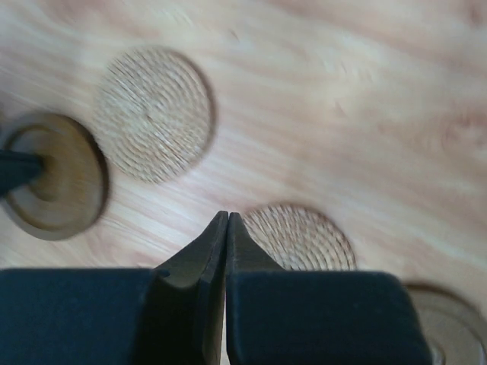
* **range to the tan woven coaster at <153, 121>:** 9.1 inches
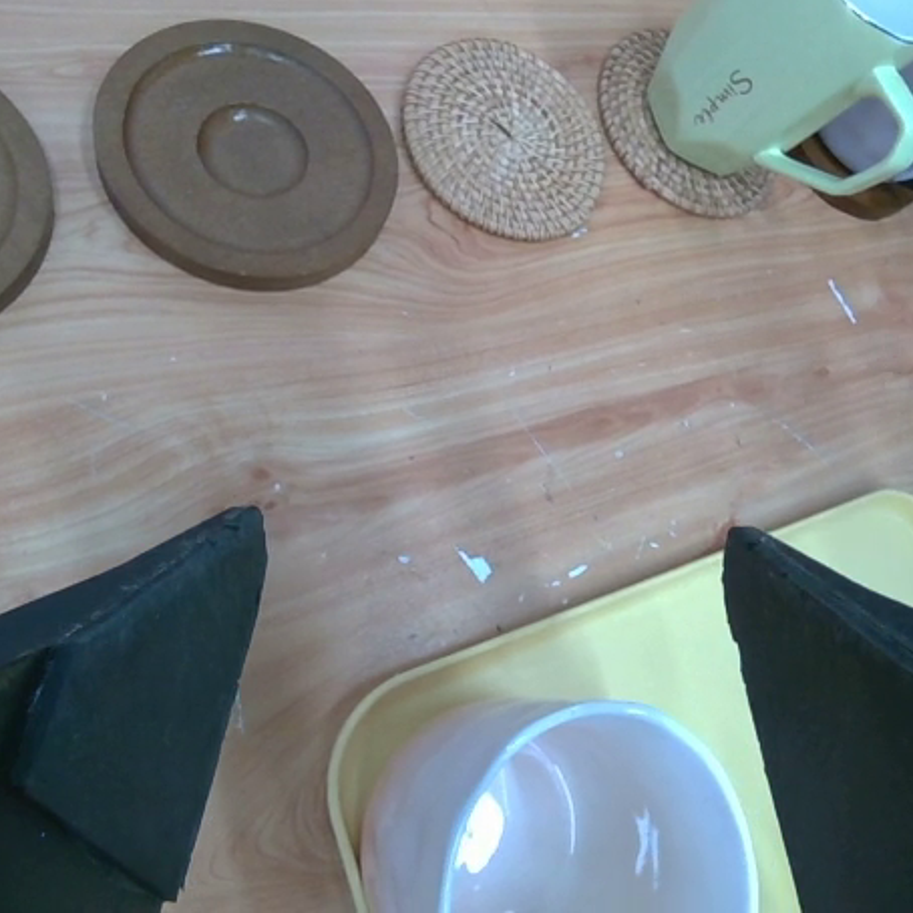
* **range to the tan woven coaster at <503, 137>:** 13.6 inches
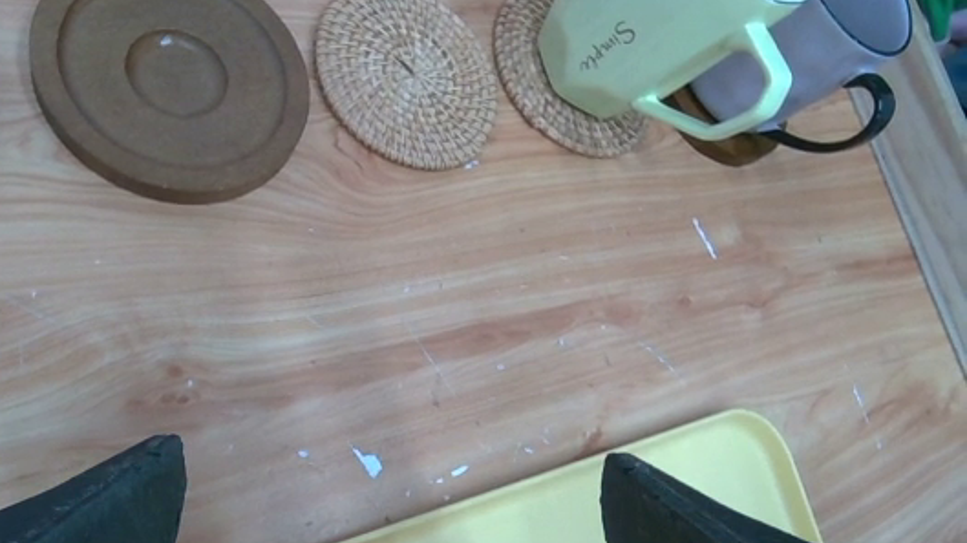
* **range to the yellow rectangular tray:** 12.3 inches
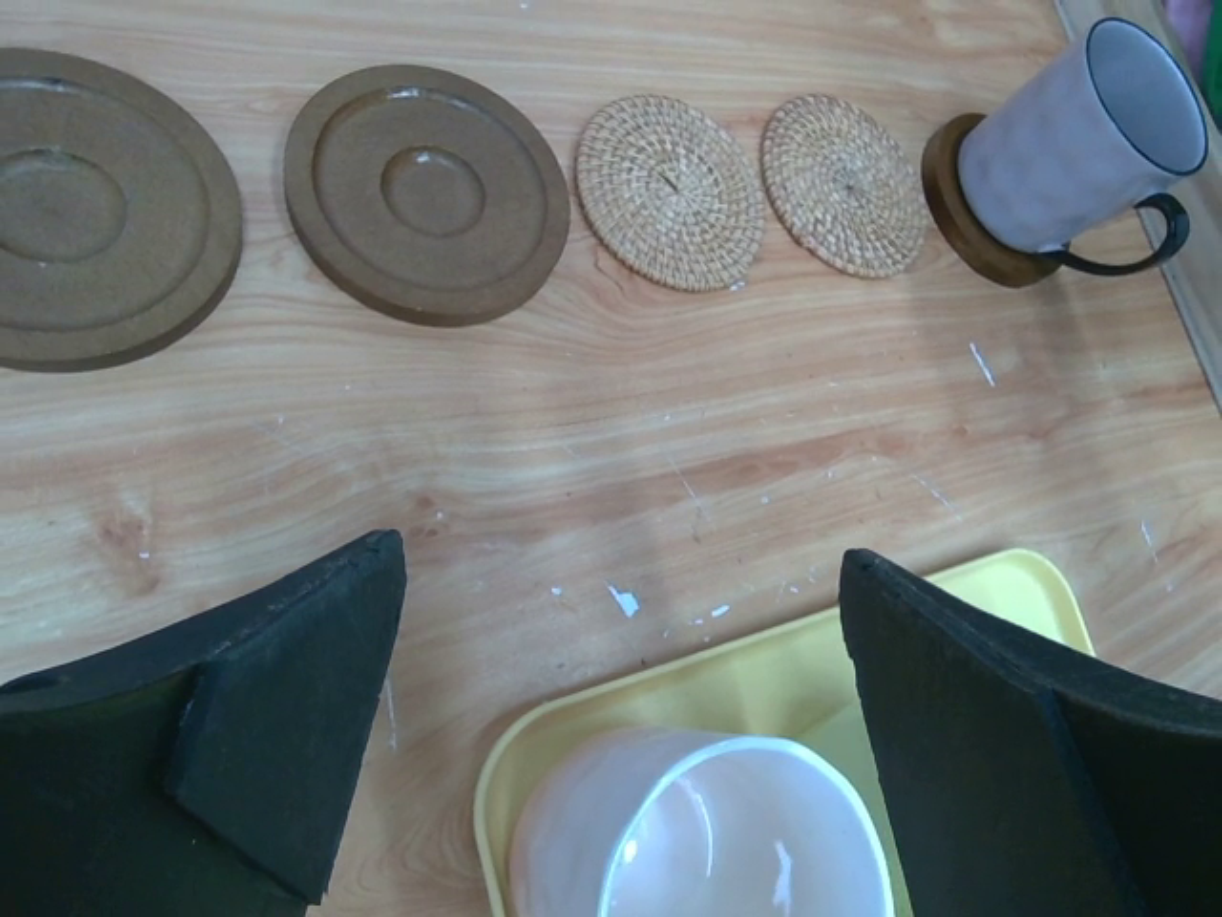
* **range to the tan woven coaster at <669, 186>:** 13.5 inches
